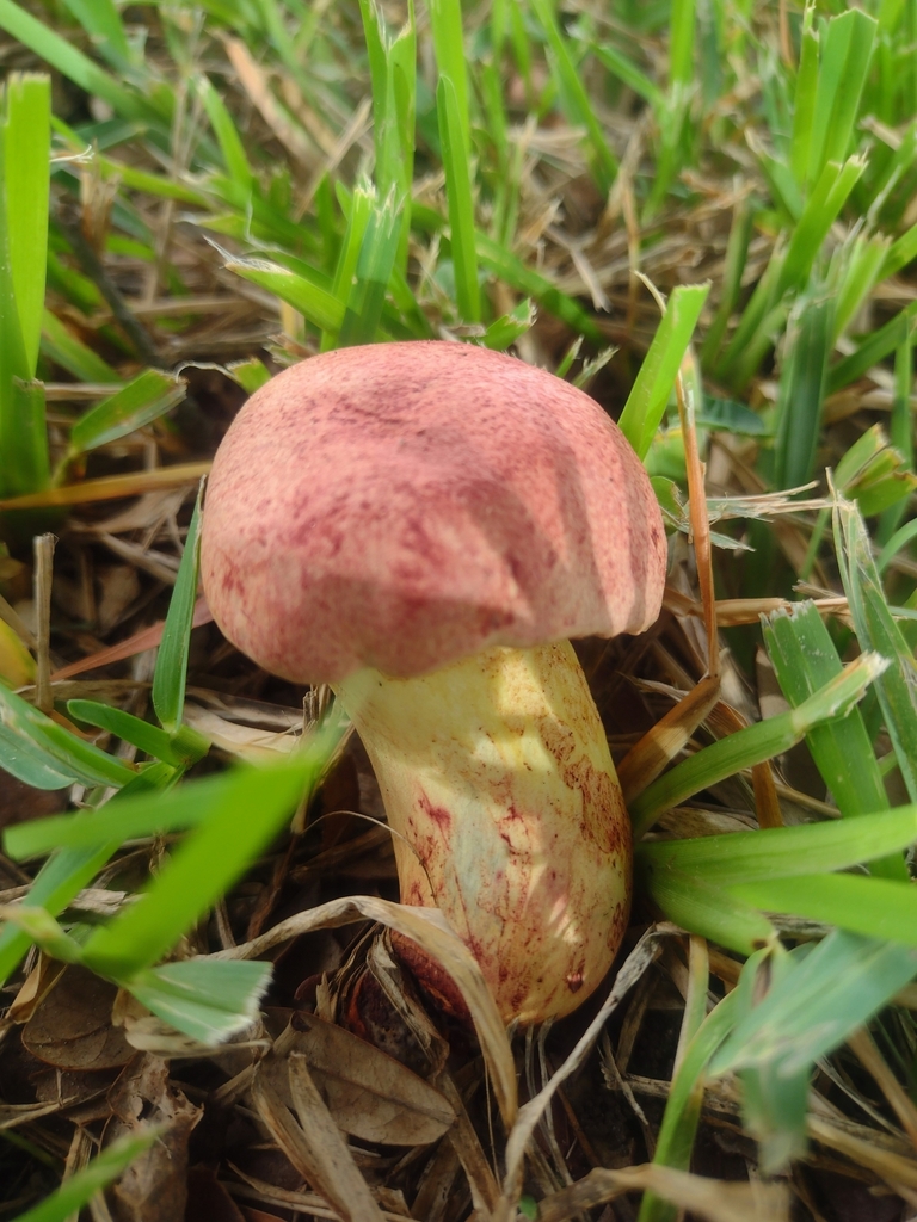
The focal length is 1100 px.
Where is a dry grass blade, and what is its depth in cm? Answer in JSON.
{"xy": [435, 948], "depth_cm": 13.2}
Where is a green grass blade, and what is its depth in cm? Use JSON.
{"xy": [836, 736], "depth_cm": 14.3}
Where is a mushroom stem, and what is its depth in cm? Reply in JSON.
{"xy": [504, 814], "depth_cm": 14.3}
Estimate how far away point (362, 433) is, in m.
0.125
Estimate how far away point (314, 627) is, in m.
0.121
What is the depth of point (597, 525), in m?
0.130
